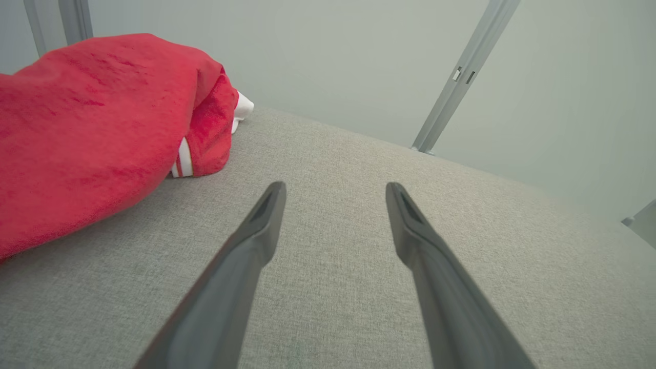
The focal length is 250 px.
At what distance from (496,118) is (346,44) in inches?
19.91

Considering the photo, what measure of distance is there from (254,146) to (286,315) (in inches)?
8.20

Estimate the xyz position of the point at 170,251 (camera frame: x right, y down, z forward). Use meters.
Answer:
(-0.119, 0.057, 0.187)

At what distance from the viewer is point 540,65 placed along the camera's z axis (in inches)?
25.93

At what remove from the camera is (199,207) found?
0.224 metres

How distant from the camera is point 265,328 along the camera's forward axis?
0.168 metres

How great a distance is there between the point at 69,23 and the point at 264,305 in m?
0.889

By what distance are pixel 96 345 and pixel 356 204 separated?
0.758 ft

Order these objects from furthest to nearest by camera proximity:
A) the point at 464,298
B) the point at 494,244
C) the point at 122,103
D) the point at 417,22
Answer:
the point at 417,22, the point at 494,244, the point at 122,103, the point at 464,298

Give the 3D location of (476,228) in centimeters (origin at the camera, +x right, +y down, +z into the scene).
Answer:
(18.5, 6.4, 30.9)

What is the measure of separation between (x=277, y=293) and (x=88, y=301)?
4.69 inches

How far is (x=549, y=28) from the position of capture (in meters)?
0.607

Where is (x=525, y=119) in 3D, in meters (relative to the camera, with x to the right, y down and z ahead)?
(0.603, -0.178, 0.749)

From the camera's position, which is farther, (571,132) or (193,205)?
(571,132)

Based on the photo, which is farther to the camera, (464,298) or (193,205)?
(193,205)

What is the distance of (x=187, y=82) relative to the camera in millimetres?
196

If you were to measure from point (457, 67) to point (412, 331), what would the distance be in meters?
0.696

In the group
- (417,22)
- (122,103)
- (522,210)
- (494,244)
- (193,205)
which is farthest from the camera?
(417,22)

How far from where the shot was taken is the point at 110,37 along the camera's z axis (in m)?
0.200

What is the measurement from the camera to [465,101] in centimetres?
73.2

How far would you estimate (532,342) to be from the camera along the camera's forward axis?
209 mm

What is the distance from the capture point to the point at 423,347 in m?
0.185
